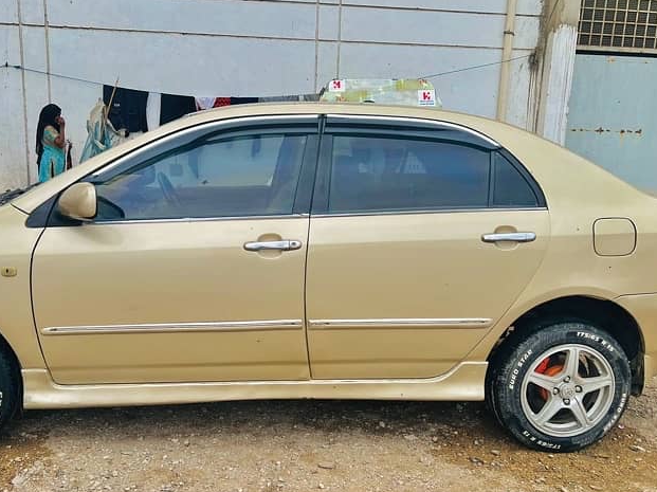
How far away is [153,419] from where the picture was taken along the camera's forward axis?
3510 mm

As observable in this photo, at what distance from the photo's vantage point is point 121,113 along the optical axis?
7507 mm

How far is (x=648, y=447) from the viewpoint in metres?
3.50

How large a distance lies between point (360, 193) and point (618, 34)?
677 centimetres

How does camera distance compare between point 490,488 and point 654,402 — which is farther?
point 654,402

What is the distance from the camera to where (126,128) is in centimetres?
755

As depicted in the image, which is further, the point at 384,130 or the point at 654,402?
the point at 654,402

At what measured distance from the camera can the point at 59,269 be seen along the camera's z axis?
115 inches

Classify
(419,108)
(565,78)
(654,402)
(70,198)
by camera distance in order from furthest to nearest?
(565,78) > (654,402) > (419,108) > (70,198)

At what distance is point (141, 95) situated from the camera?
749cm

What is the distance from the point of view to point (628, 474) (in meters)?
3.21

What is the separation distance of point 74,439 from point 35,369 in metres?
0.47

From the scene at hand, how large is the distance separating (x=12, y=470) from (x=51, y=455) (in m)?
0.19

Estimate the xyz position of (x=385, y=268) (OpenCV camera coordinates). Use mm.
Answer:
(260, 102, 3078)

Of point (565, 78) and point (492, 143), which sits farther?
point (565, 78)

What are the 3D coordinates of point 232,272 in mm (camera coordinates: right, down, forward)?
(-434, 119, 2993)

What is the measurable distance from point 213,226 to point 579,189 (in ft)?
5.73

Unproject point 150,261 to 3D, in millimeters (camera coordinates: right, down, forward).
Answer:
(-792, 71, 2949)

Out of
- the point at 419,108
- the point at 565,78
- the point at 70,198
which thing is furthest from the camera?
the point at 565,78

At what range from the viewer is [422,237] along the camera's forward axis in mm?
3097

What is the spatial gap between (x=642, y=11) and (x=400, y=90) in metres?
5.96

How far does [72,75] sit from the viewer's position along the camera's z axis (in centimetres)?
731

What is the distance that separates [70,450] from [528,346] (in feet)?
7.46
